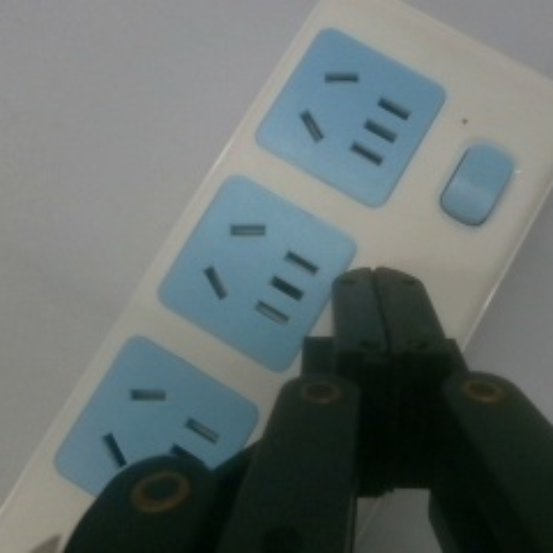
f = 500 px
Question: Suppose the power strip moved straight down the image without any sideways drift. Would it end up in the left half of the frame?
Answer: no

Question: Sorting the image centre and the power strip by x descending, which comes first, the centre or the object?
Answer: the object

